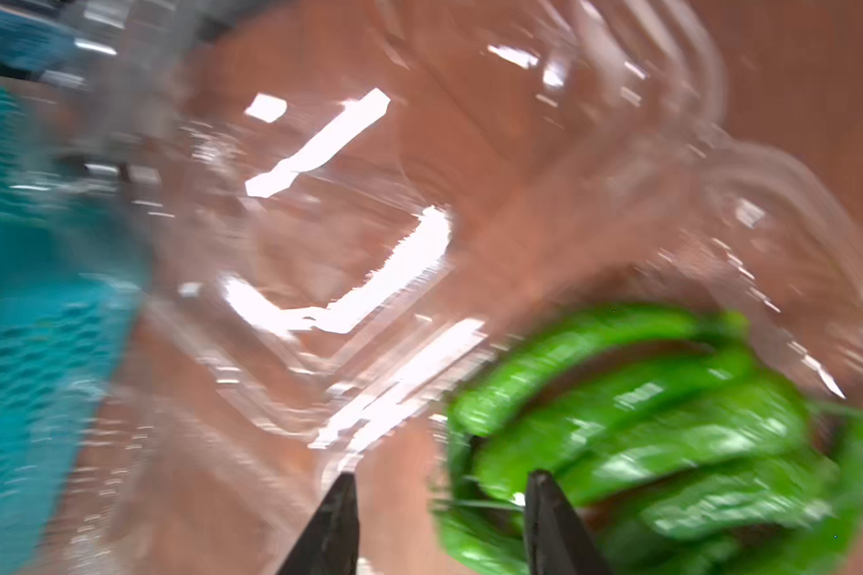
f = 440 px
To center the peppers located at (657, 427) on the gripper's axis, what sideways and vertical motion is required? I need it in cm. Move the gripper 6.8 centimetres right and 3.0 centimetres down.
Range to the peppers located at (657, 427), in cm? It's about 15.1 centimetres away.
